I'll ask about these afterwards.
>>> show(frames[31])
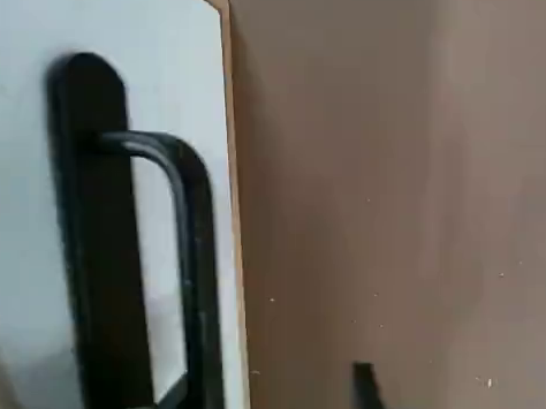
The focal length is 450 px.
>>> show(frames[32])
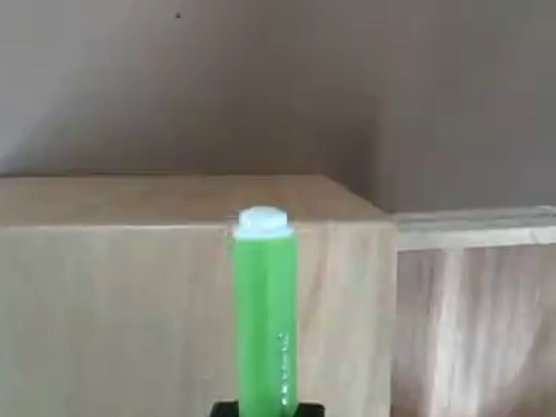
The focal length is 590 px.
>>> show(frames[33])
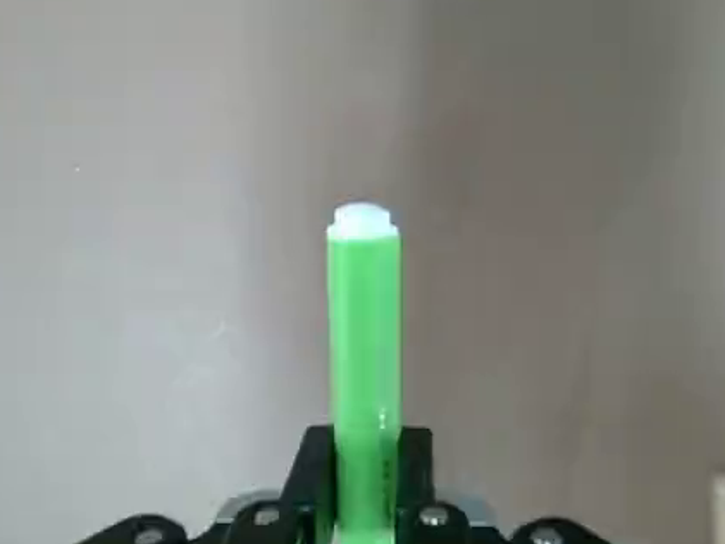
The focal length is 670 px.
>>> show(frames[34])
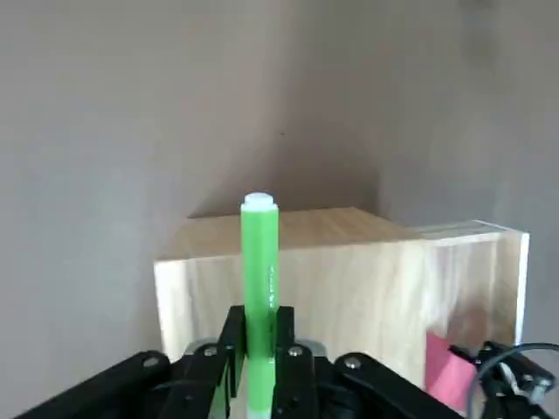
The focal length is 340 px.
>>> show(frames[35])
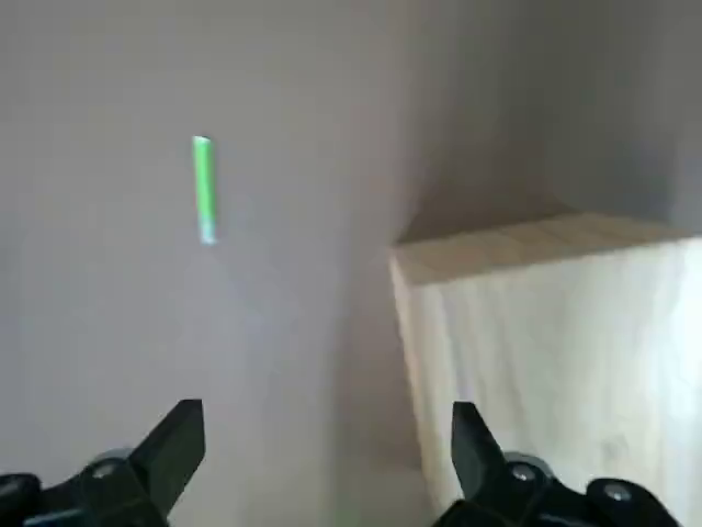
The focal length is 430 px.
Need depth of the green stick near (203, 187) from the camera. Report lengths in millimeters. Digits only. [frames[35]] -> 529
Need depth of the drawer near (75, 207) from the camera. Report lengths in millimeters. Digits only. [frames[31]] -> 114
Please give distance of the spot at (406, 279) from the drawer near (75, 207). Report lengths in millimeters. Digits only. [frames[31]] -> 189
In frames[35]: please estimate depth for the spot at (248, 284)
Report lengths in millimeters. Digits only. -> 555
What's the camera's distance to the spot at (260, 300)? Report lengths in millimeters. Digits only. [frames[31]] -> 278
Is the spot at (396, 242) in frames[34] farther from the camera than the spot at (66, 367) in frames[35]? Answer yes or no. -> No.
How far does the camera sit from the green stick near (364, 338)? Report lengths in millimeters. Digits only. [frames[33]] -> 149
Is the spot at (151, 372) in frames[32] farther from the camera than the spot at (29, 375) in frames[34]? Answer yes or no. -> No.
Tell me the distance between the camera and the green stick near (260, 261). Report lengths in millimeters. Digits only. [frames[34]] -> 141
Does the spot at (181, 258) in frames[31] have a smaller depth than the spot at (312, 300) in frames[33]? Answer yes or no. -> Yes.
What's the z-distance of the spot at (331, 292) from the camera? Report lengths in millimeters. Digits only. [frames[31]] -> 264
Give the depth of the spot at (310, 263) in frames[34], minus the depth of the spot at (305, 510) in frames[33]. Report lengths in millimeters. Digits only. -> 198
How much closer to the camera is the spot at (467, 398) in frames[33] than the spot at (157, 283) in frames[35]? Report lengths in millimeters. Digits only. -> 200
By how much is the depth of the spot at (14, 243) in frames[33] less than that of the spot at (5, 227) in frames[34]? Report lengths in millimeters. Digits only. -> 123
